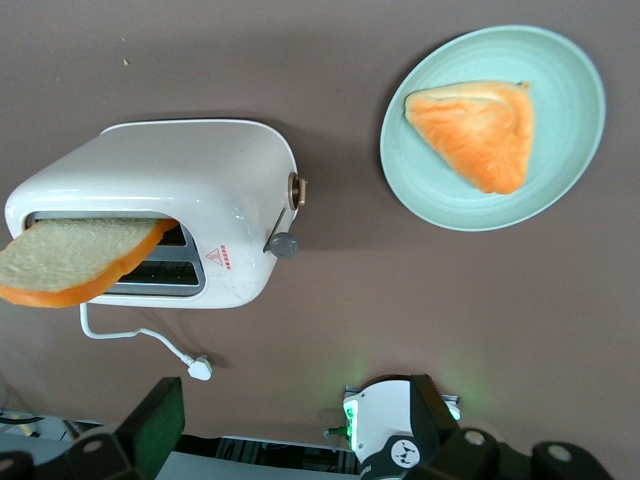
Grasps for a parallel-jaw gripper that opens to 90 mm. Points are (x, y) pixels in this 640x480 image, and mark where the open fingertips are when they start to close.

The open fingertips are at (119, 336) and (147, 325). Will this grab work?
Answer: Yes

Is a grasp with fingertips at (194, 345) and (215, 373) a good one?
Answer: Yes

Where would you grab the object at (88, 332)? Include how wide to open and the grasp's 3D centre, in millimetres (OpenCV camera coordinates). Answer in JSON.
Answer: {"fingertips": [[144, 323], [184, 334]], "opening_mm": 65, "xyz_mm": [-252, 139, 603]}

